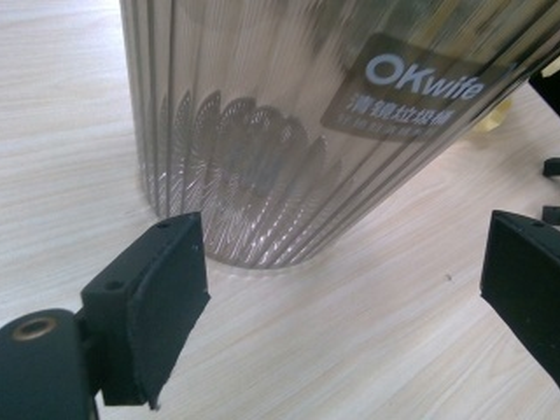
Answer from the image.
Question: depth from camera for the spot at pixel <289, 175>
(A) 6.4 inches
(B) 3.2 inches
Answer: A

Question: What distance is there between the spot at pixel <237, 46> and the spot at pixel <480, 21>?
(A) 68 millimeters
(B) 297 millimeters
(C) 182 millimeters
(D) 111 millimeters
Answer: A

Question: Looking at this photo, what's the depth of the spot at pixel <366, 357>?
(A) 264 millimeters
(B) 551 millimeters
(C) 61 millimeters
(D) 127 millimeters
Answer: A

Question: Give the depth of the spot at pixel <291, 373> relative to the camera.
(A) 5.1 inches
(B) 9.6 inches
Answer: B

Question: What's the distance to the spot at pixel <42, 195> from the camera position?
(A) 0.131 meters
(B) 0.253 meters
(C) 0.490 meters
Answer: B

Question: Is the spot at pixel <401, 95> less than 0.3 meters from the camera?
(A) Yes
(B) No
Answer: A

